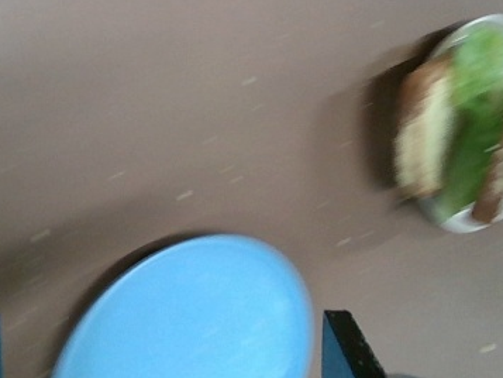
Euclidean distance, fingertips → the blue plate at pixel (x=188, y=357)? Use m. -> ~0.247 meters
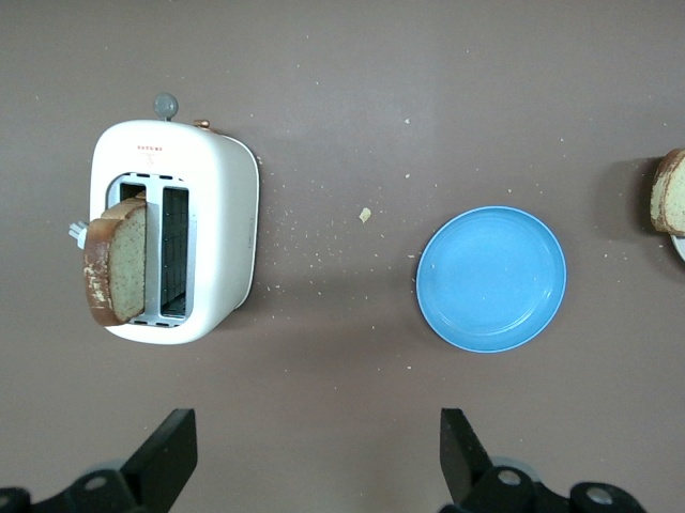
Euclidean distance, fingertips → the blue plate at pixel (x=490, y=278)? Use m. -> ~0.449 meters
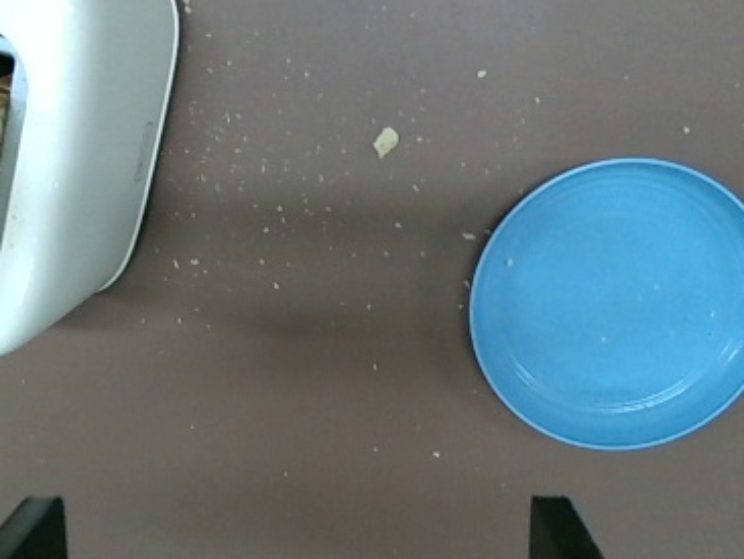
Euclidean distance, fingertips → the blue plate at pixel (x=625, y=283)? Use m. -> ~0.406 meters
